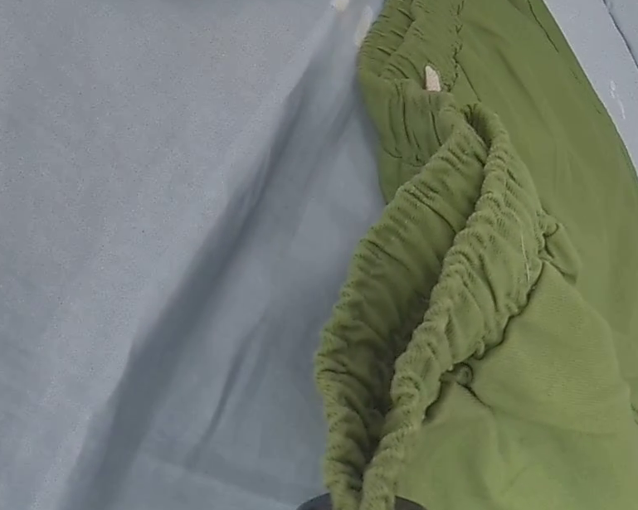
Report the depth value at the surface at (90,405). In centimetres, please. Leave out the unit.
10.0
Now find how far the surface at (293,196) is from the surface at (183,124). In centimetres, please. Leave out the unit.
4.3
depth from camera for the surface at (183,124)
In centimetres, please. Leave out the unit.
12.9
